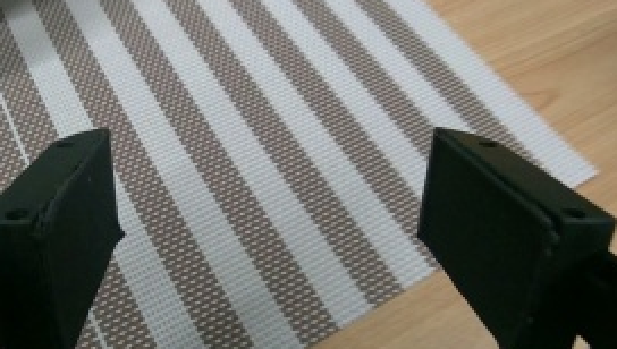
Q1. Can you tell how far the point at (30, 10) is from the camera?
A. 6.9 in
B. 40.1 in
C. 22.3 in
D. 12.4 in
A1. A. 6.9 in

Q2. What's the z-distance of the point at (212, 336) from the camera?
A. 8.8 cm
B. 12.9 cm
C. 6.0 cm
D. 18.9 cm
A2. B. 12.9 cm

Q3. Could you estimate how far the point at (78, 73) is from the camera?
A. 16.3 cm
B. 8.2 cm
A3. A. 16.3 cm

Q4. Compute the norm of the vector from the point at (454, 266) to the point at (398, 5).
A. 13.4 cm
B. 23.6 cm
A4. A. 13.4 cm

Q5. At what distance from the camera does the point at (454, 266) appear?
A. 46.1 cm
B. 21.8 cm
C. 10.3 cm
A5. C. 10.3 cm

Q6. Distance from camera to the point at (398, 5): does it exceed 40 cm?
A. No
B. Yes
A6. A. No

